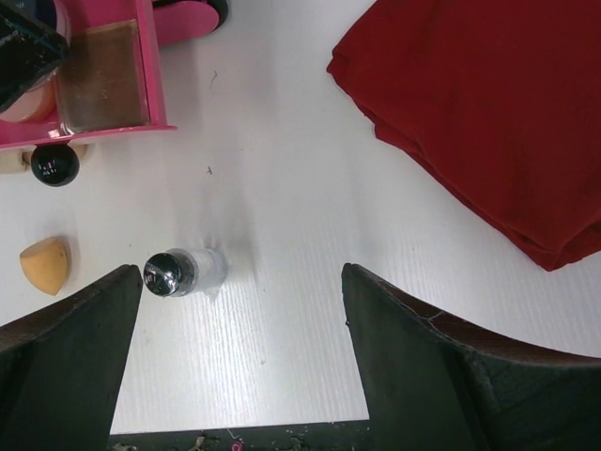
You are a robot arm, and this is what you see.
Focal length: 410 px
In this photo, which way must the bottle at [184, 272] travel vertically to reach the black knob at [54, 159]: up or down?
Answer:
Up
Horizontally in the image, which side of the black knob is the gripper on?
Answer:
Right
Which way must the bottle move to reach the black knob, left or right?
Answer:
Left
